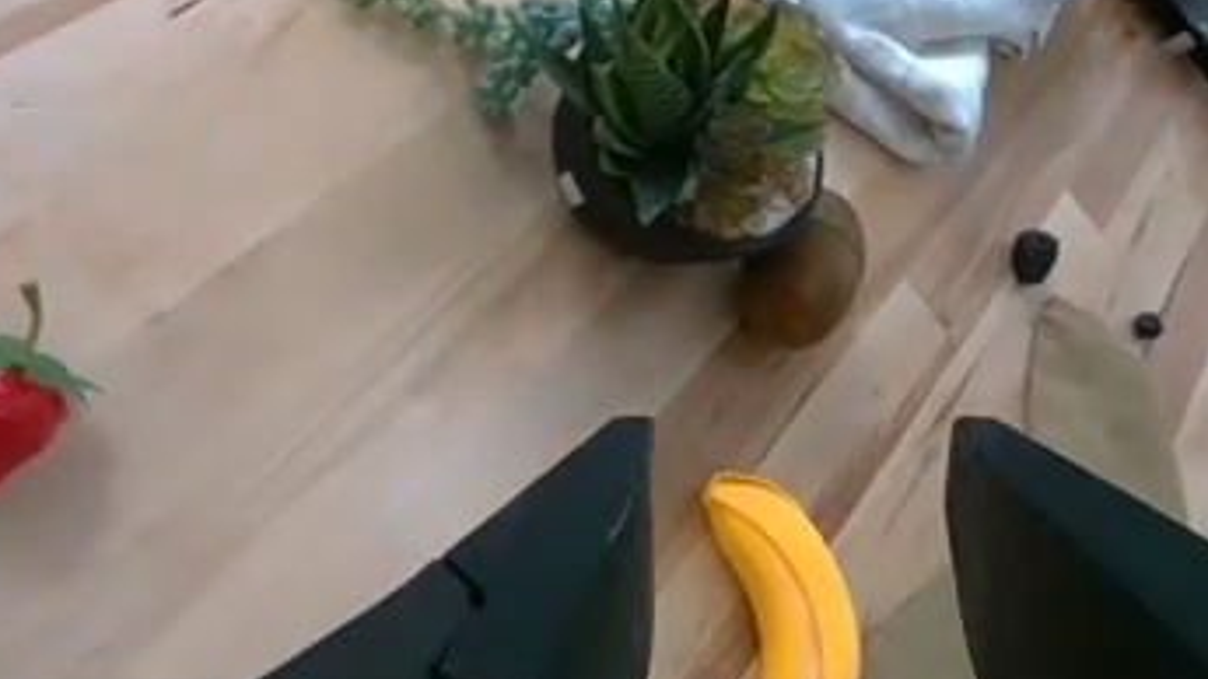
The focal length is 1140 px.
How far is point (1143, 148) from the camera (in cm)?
68.5
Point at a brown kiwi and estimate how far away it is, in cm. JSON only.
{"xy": [800, 281], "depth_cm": 43.3}
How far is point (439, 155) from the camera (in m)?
0.409
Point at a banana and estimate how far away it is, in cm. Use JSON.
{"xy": [775, 551], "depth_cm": 40.4}
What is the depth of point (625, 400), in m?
0.419
